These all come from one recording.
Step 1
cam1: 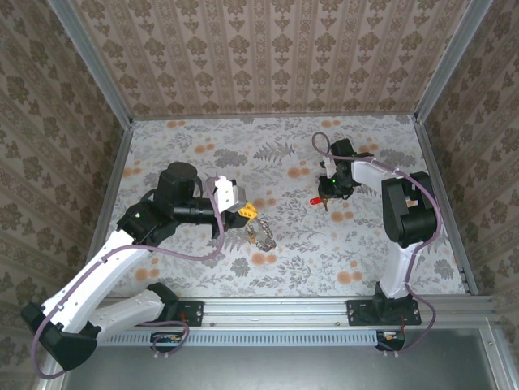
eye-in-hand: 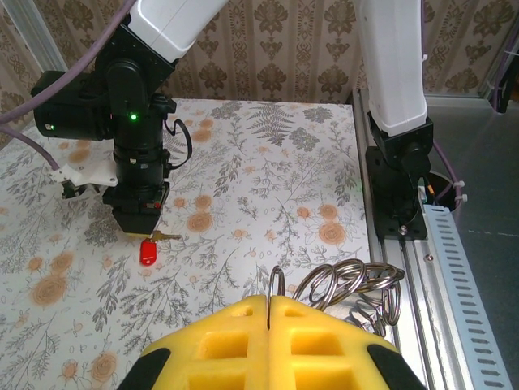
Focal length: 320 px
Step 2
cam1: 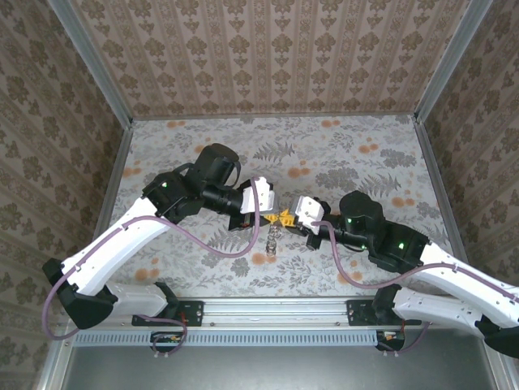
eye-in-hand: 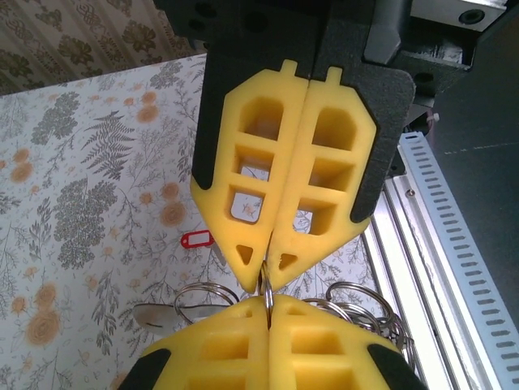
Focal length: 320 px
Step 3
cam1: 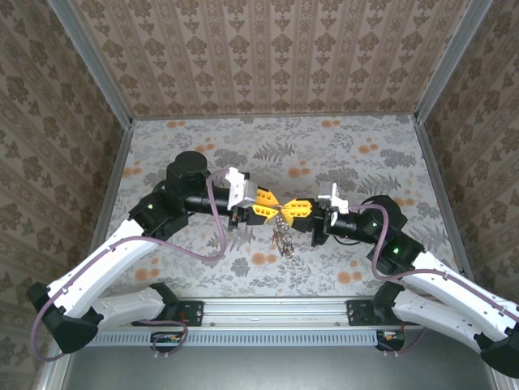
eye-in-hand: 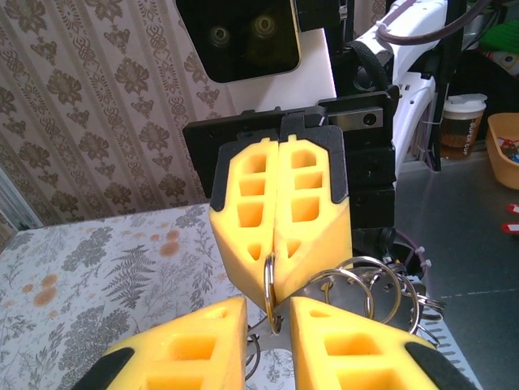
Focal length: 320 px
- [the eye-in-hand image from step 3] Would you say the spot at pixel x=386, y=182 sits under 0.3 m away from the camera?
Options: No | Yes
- Yes
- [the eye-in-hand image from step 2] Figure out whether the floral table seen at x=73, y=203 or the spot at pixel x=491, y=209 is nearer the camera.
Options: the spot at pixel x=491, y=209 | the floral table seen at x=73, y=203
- the spot at pixel x=491, y=209
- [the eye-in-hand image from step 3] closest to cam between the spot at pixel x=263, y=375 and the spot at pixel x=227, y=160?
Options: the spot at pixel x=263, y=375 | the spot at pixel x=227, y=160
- the spot at pixel x=227, y=160
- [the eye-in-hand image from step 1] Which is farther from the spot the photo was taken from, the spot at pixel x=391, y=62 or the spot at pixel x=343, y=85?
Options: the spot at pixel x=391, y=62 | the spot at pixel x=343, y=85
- the spot at pixel x=343, y=85
